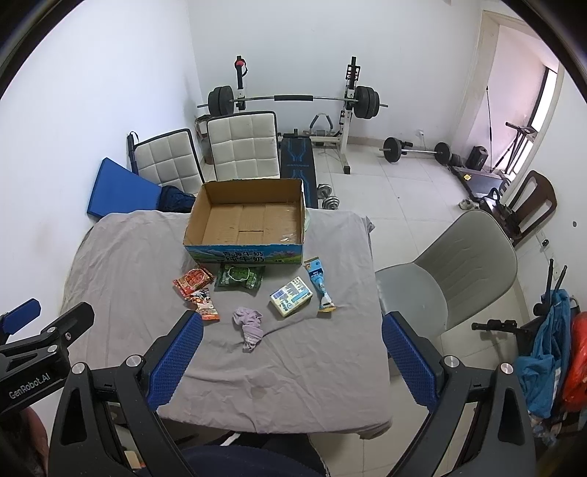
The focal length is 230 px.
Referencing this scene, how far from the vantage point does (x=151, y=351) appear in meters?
0.074

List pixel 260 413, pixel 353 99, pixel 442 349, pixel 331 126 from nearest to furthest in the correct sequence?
pixel 260 413
pixel 442 349
pixel 353 99
pixel 331 126

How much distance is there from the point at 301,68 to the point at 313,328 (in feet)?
7.034

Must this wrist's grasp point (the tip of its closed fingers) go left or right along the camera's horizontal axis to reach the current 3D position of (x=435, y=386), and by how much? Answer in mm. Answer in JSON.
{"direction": "right", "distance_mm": 53}

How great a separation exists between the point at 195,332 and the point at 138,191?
1.188 metres

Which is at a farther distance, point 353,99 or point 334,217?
point 353,99

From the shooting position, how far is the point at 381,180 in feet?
6.497

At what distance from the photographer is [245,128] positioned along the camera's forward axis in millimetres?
1076

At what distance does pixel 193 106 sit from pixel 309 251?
1.941 m

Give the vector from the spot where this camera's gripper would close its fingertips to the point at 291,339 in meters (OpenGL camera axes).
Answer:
(-0.003, -0.182, -0.393)

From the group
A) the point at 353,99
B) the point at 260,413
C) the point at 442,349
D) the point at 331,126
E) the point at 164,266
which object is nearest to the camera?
the point at 260,413

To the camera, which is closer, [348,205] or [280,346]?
[280,346]

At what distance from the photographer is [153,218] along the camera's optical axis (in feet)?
2.418

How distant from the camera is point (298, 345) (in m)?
0.515

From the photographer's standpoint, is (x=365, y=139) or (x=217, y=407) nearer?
(x=217, y=407)

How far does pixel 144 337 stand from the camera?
49.8 centimetres

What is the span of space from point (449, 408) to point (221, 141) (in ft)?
4.349

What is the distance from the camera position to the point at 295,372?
477 mm

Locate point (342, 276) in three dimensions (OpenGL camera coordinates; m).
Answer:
(0.141, -0.075, -0.620)

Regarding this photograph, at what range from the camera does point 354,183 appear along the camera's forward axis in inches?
75.93

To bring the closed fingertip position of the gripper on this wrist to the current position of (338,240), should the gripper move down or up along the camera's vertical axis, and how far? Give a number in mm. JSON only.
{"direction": "up", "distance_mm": 65}

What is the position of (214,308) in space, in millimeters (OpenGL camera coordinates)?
(-204, -155, -562)

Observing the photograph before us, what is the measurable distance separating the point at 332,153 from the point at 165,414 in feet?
7.929

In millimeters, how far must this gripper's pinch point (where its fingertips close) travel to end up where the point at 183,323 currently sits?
63

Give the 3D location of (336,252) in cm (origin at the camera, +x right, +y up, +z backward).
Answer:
(13.4, -0.8, -66.5)

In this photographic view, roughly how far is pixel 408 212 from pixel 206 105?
2027 millimetres

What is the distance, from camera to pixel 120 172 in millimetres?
829
